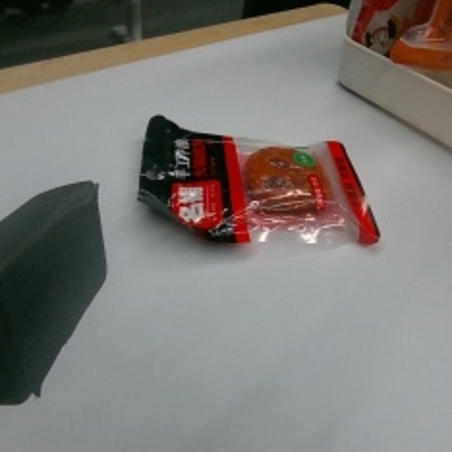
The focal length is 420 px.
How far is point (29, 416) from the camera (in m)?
0.179
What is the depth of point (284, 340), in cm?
22.3
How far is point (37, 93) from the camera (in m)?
0.345
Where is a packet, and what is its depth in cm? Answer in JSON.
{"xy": [248, 190], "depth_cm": 27.8}
